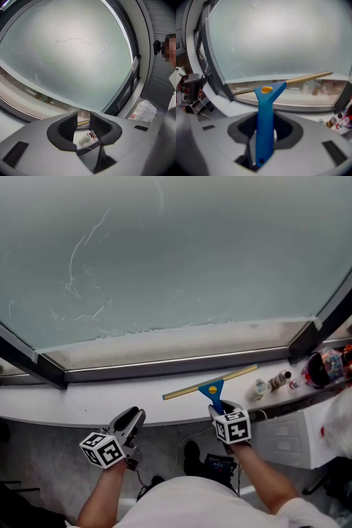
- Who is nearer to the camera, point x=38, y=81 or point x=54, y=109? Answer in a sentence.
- Point x=38, y=81 is nearer.
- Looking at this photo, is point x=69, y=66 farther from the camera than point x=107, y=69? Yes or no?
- no
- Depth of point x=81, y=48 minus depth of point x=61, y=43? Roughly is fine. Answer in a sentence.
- Point x=81, y=48 sits 9 cm further back.
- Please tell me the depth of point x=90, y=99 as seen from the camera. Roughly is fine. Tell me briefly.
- Depth: 64 cm.
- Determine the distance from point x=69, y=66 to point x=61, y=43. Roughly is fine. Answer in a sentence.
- I get 18 cm.
